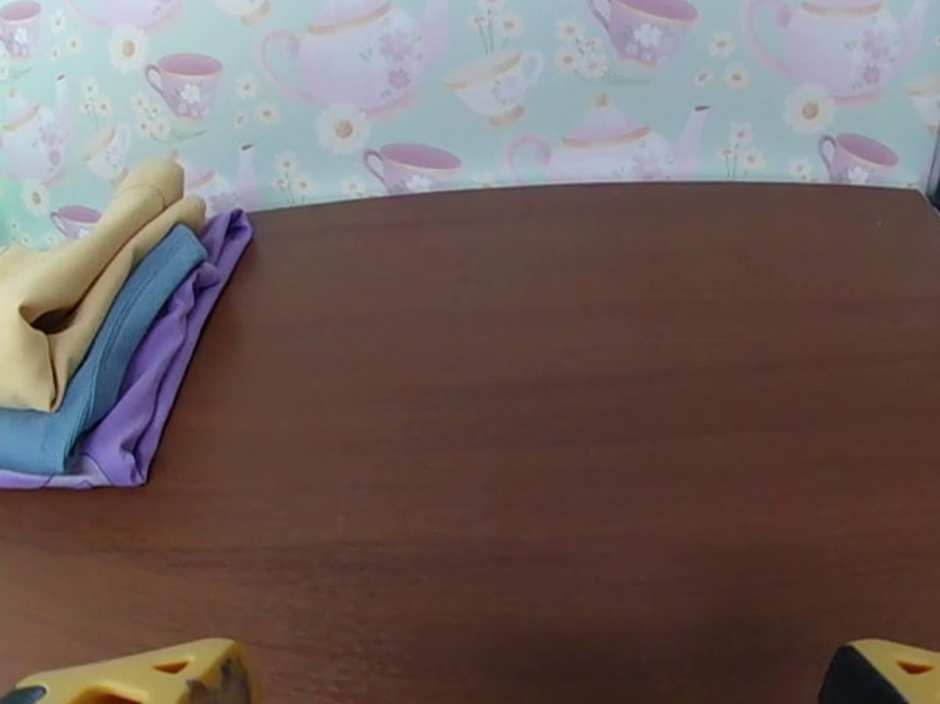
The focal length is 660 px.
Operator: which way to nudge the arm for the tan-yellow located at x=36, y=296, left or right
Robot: left
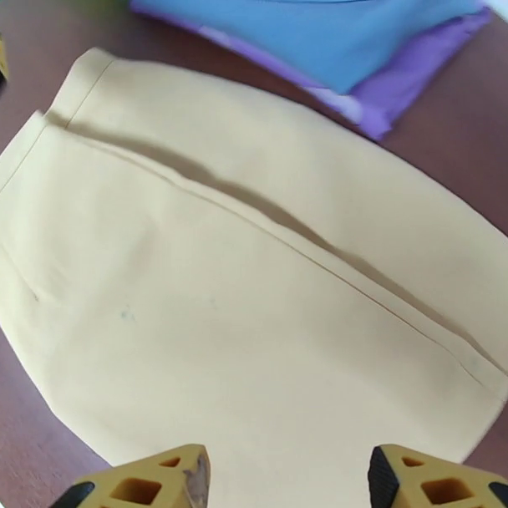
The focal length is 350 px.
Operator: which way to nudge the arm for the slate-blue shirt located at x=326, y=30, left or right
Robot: right
